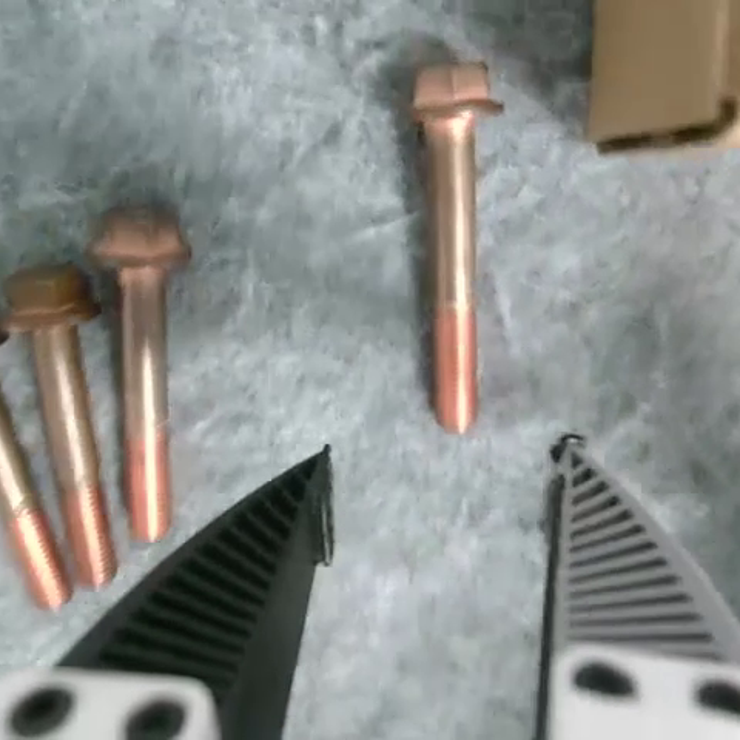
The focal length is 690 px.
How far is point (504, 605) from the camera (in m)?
0.171
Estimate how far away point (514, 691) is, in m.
0.179
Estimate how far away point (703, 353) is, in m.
0.154
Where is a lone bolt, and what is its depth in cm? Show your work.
Location: (449, 253)
Edges: (453, 64), (477, 392)
Size in the image = √((477 − 453)² + (392 − 64)²) = 329 px
True size ≈ 6.7 cm
Depth = focal length × true size ÷ size in the image = 690 × 6.7 ÷ 329 = 14.1 cm
